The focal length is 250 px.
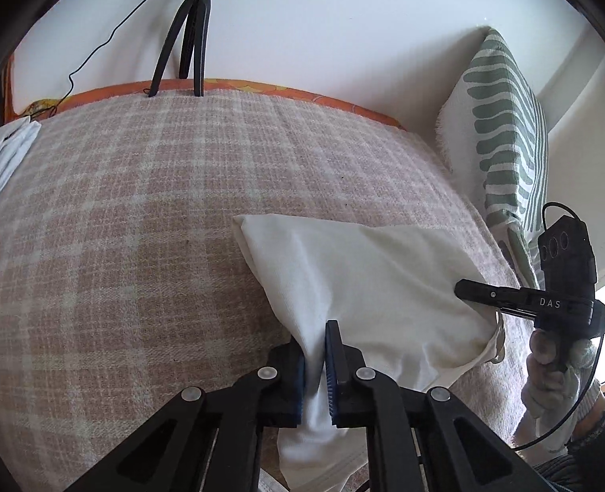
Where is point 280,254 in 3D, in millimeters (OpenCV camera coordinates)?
(-12, 5, 133)

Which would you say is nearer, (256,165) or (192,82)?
(256,165)

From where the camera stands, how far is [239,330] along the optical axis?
141 millimetres

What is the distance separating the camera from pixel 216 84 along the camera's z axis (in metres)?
0.332

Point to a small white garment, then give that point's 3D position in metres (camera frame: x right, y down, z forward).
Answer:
[360, 272], at (0.038, 0.017, 0.158)

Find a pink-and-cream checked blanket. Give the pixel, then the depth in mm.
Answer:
(129, 224), 150 mm

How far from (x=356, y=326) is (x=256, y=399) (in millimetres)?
86

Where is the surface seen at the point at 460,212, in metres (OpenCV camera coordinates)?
(0.266, -0.061, 0.349)

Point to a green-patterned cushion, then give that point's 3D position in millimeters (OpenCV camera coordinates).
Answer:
(503, 133), at (424, -251, 349)

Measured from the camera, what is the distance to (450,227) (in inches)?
12.00

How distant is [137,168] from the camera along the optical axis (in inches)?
7.07

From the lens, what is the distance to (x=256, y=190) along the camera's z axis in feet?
0.683

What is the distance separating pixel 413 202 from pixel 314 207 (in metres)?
0.154

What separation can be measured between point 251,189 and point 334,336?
15.2cm

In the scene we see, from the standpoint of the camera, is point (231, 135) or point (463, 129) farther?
point (463, 129)

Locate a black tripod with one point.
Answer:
[189, 37]

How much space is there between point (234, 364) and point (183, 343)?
3.3 centimetres

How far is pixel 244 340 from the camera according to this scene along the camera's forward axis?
0.138 m

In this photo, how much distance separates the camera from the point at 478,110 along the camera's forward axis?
38.0 cm

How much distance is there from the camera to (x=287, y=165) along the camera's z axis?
0.793 feet
